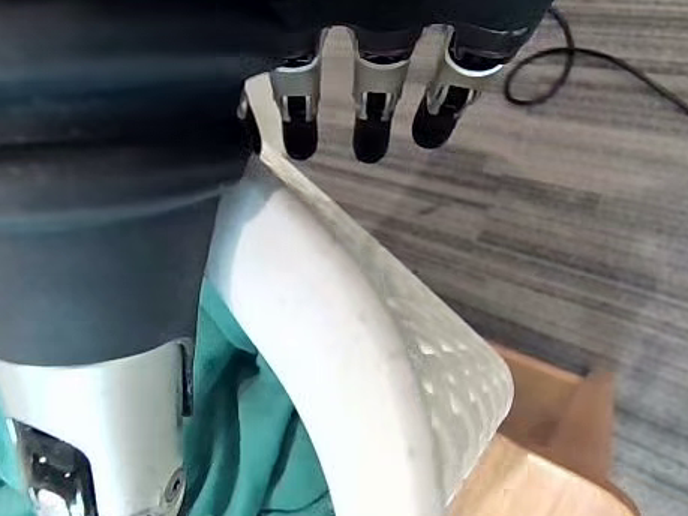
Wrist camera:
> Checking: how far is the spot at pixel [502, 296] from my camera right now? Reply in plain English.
The camera is 58.6 centimeters from the spot at pixel [502, 296].
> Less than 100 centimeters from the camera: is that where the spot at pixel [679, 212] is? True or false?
True
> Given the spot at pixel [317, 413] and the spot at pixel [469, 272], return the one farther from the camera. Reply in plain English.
The spot at pixel [469, 272] is further away.
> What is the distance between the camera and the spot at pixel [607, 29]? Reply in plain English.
Around 56.5 centimeters.
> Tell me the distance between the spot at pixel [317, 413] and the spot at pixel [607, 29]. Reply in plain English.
It comes to 65.6 centimeters.
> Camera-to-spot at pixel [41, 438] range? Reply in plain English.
That's 6.3 centimeters.
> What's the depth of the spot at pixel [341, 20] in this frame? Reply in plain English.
Its depth is about 7.4 centimeters.
